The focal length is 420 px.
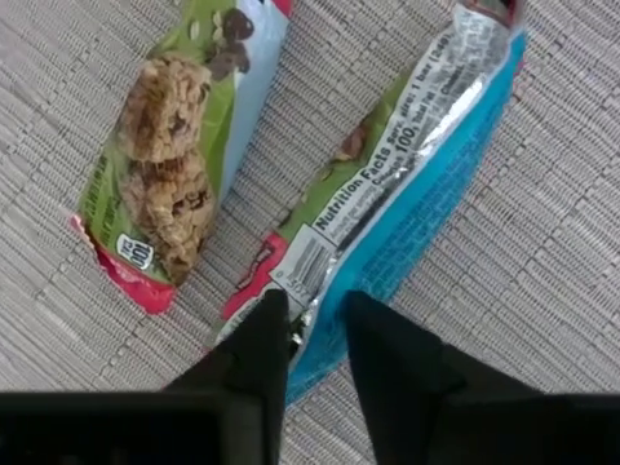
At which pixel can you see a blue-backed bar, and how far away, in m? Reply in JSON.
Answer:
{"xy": [411, 181], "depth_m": 0.106}

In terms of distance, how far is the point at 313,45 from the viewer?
13.0 cm

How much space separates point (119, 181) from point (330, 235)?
5.6cm

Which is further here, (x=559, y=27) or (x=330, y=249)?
(x=559, y=27)

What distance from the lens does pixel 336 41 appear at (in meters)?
0.130

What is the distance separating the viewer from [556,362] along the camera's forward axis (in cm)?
13.7

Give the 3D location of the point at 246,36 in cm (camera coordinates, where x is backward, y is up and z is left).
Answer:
(-10.1, 4.8, 1.6)

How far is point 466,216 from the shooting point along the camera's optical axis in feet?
0.440

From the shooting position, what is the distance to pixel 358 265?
0.347 ft

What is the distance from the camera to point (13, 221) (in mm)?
123

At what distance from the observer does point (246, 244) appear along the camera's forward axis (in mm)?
129

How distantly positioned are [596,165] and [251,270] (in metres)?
0.112

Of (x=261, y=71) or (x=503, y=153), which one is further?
(x=503, y=153)

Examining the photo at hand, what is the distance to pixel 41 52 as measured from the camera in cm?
12.3

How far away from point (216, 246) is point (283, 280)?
0.031m

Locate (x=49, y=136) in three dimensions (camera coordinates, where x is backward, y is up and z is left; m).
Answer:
(-0.123, 0.030, 0.081)

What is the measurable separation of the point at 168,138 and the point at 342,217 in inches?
1.88
